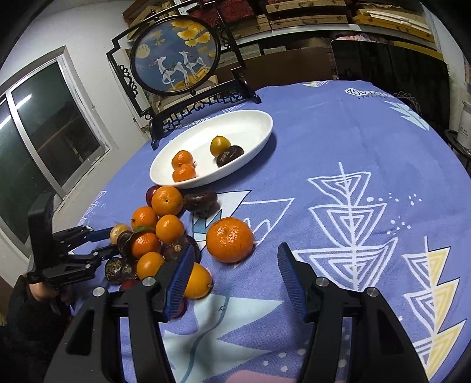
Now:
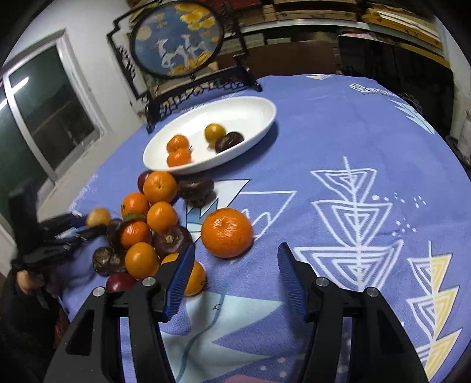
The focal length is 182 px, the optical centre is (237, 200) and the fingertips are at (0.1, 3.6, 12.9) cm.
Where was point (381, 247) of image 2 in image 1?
[376, 246]
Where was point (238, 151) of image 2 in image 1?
[238, 164]
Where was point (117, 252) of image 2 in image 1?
[128, 262]
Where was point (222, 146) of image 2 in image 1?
[224, 160]
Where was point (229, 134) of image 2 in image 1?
[230, 148]
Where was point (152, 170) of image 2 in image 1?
[159, 185]
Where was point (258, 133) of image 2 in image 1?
[257, 146]
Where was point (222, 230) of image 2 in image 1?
[224, 237]
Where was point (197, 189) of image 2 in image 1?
[201, 201]
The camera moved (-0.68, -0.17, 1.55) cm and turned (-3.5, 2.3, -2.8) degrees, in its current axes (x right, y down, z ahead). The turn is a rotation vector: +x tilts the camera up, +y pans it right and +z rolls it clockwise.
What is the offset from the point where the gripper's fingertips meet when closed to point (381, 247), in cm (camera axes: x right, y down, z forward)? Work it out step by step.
Same point in image 1: (376, 246)
Lens distortion: too large to triangulate
Estimated depth ≈ 11.8 cm
Right of the camera ≈ 12.8 cm
Down from the camera ≈ 4.1 cm
Offset = (right, down, depth) - fingertips = (12.8, 4.1, 11.8) - (0.1, 3.6, 12.9) = (12.7, 0.5, -1.1) cm
Would closing now pinch that exact spot? no
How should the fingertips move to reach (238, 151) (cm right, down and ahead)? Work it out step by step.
Same point in image 1: (238, 164)
Lens distortion: small
Without the rotation = (238, 164) rotated by (3.5, -2.3, 2.8) degrees = (233, 152)
Shift in x = 233 - 238 = -5 px, too small to triangulate
Estimated depth ≈ 22.8 cm
Right of the camera ≈ 0.1 cm
Down from the camera ≈ -6.3 cm
Offset = (right, down, depth) - fingertips = (0.1, -6.3, 22.8) - (0.1, 3.6, 12.9) = (0.0, -9.9, 9.9) cm
Would closing now pinch that exact spot? no
